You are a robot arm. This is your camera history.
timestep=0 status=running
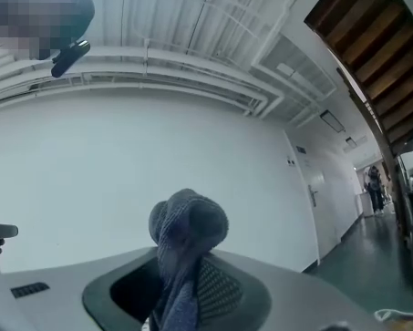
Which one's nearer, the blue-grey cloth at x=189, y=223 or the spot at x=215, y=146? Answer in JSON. {"result": "blue-grey cloth at x=189, y=223"}
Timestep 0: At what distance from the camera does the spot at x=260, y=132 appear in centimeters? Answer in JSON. {"result_cm": 193}
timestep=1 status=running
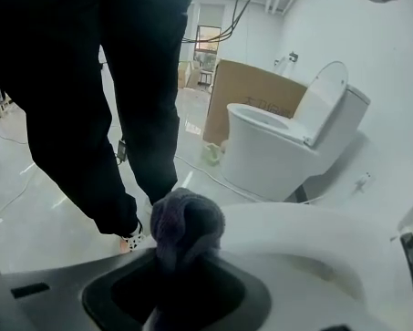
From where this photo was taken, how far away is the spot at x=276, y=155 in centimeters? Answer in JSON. {"result_cm": 64}
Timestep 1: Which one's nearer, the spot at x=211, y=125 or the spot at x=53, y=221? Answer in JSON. {"result": "spot at x=53, y=221"}
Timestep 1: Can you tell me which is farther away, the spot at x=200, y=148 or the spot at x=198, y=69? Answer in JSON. {"result": "spot at x=198, y=69"}
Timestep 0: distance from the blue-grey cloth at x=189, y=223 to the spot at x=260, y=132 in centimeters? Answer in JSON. {"result_cm": 206}
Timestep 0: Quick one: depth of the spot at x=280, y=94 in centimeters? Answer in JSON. {"result_cm": 169}
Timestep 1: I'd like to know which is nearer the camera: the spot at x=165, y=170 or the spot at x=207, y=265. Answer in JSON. {"result": "spot at x=207, y=265"}
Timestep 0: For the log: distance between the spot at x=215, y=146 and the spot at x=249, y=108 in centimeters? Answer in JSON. {"result_cm": 89}
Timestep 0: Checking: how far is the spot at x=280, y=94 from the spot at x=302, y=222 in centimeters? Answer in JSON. {"result_cm": 165}
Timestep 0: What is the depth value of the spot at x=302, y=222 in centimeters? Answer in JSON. {"result_cm": 154}
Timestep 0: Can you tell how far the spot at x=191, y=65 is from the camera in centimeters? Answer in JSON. {"result_cm": 125}
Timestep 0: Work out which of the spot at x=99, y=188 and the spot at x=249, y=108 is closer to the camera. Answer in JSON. {"result": "spot at x=99, y=188"}
